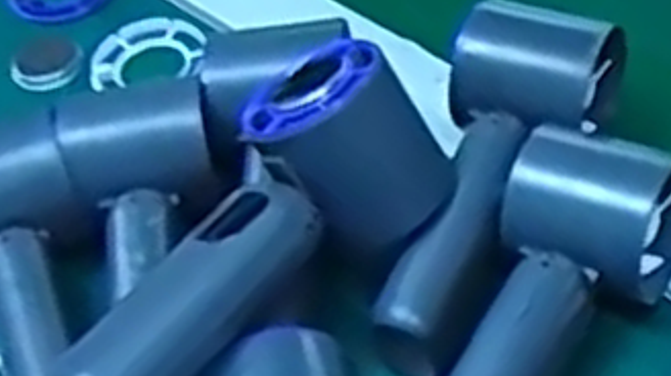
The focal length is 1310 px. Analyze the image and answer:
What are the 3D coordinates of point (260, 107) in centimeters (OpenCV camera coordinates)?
(-2.5, -2.7, 44.5)

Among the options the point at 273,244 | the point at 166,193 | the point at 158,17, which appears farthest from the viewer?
the point at 158,17

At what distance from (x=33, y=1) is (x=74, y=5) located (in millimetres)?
18

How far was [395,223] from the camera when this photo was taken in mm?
438

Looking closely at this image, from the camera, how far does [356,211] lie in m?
0.43

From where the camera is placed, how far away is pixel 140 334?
1.308 ft

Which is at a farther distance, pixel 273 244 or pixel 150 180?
pixel 150 180

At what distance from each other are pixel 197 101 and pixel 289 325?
116 mm

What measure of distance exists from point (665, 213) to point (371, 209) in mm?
109

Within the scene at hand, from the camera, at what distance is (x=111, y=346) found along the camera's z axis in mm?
404

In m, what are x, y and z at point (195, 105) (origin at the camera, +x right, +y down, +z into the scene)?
(-0.052, -0.031, 0.500)

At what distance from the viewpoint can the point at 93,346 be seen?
407mm

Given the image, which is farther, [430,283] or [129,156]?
[129,156]

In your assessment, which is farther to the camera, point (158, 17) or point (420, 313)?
point (158, 17)

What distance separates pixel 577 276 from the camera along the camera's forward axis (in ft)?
1.41

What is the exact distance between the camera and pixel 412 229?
1.445 ft

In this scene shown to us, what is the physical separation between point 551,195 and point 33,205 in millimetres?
189

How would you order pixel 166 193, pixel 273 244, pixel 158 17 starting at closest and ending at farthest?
pixel 273 244, pixel 166 193, pixel 158 17

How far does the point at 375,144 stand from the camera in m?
0.43

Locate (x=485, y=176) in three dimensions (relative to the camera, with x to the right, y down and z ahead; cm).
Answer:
(5.2, -0.4, 45.6)

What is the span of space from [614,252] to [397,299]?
0.07 meters

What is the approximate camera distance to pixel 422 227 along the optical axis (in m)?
0.44

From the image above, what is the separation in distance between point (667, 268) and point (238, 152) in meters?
0.17
